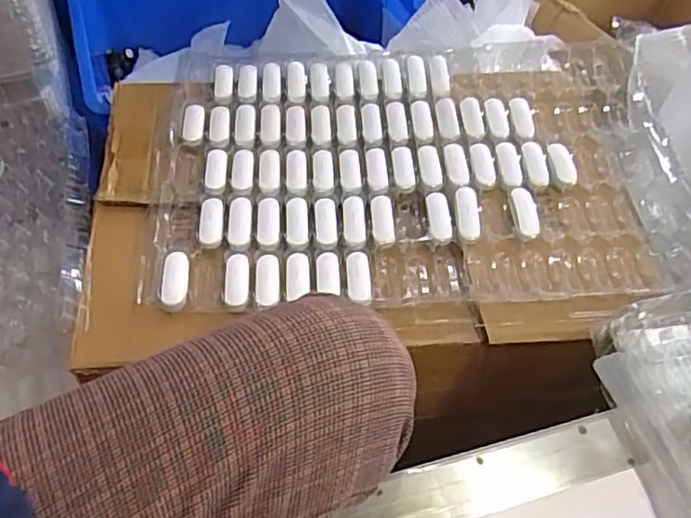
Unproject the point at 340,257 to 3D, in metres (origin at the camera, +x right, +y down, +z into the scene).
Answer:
(-0.005, -0.002, 0.666)

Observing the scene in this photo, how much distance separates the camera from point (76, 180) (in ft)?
2.47

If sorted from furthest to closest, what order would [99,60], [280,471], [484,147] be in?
[99,60]
[484,147]
[280,471]

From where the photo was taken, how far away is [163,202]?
689mm

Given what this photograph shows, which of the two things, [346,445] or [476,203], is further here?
[476,203]

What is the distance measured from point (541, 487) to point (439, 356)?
0.654 feet

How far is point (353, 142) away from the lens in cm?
74.8

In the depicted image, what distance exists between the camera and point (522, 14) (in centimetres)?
94.1

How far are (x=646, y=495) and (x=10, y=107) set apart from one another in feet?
2.74

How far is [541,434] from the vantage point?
0.47m

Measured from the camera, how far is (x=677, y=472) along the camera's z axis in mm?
430

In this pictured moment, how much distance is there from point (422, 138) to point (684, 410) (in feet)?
1.40

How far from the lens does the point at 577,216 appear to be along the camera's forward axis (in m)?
0.70

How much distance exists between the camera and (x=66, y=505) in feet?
1.07

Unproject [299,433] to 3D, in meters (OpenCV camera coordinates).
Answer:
(-0.026, 0.098, 0.348)

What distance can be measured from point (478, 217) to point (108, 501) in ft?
1.59

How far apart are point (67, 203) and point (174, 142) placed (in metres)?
0.14

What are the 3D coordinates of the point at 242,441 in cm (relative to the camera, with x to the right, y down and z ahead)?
(-5.7, 10.1, 34.1)

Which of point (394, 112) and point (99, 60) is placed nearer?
point (394, 112)

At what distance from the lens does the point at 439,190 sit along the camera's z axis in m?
0.71

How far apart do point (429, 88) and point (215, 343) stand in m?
0.54

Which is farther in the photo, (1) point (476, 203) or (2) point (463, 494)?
(1) point (476, 203)

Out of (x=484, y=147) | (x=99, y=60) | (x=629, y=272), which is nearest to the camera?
(x=629, y=272)
